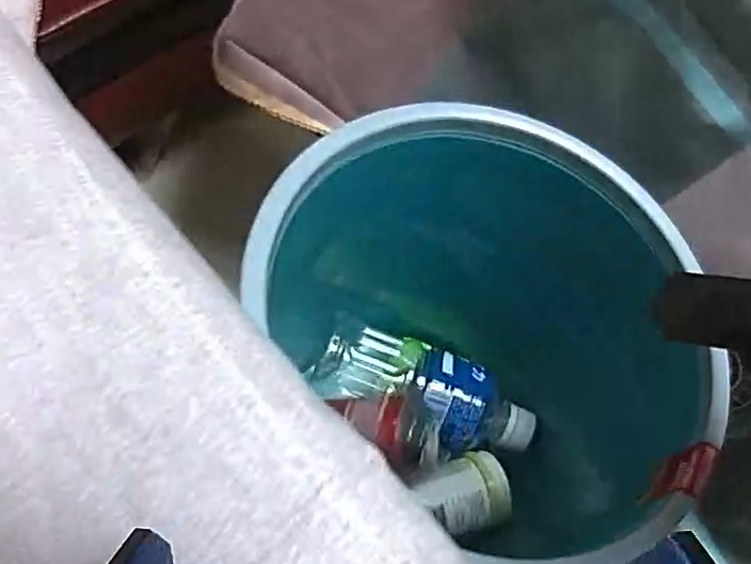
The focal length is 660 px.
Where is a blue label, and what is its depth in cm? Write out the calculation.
Location: (453, 382)
Opposite edges: (425, 406), (491, 399)
Size in pixels = √((491 - 425)² + (406 - 399)²) = 66 px
Real size ≈ 4.6 cm
Distance = focal length · real size / size in pixels = 660 · 4.6 / 66 = 46.0 cm
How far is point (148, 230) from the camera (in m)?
0.182
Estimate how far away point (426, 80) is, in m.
0.392
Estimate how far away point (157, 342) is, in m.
0.168
